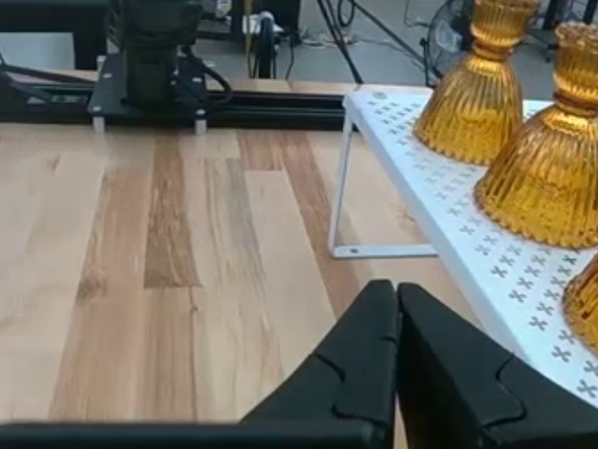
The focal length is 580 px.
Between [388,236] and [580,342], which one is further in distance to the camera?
[388,236]

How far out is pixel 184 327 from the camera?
15.45 inches

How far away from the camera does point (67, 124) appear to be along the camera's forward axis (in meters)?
0.64

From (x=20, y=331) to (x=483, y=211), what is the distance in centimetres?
29.0

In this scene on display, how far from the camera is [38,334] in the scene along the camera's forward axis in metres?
0.38

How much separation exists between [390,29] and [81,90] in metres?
3.25

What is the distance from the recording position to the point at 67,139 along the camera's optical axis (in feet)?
2.01

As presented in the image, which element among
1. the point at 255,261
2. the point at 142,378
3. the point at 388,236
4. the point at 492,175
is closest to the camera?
the point at 492,175

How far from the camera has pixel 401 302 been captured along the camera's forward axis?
0.09m

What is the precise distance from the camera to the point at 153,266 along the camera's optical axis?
44.6cm

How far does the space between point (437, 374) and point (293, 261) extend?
39.6cm

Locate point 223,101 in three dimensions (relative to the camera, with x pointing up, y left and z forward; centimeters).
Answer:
(14.5, 8.7, 68.7)

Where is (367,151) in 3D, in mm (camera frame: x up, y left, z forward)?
(83, -79, 659)

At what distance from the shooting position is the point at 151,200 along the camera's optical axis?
527mm

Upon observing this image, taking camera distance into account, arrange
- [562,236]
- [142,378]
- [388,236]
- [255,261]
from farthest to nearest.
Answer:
[388,236] > [255,261] > [142,378] > [562,236]

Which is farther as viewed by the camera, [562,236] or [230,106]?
[230,106]

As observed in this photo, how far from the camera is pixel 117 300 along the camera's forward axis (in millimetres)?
409

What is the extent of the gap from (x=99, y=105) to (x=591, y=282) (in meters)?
0.55

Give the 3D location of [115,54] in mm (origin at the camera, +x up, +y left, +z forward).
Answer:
(222, 237, 770)

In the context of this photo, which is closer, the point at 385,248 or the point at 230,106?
the point at 385,248

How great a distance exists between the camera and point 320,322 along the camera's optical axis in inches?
16.08

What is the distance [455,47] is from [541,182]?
3442 mm

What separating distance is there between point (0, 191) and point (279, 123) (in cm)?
30.4
